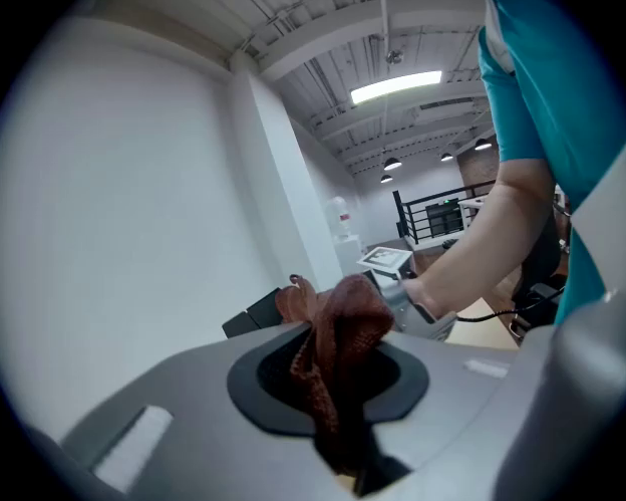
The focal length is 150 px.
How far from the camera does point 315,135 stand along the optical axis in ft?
8.062

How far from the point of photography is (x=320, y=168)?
2506mm

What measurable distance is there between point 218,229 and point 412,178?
19.270ft

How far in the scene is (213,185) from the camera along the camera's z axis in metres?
0.704

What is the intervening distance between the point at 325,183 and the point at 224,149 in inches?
79.59

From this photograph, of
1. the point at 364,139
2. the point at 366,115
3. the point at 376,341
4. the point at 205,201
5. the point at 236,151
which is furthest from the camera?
the point at 364,139

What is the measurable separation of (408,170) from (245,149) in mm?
5523

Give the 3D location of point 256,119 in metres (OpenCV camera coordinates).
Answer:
(-0.386, -0.873, 0.796)

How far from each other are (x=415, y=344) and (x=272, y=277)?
0.962 m

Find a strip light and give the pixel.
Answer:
(395,87)

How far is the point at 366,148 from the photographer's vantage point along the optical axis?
3.697 meters

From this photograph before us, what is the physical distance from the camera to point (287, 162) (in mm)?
972

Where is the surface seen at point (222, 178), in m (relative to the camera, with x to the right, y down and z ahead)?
(-0.527, -0.416, 0.757)

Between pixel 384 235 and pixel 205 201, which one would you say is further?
pixel 384 235

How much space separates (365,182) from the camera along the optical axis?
4991 millimetres

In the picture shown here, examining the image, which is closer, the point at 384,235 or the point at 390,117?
the point at 390,117

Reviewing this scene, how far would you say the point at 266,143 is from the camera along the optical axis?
0.822m

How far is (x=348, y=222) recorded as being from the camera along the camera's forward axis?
155.0 cm
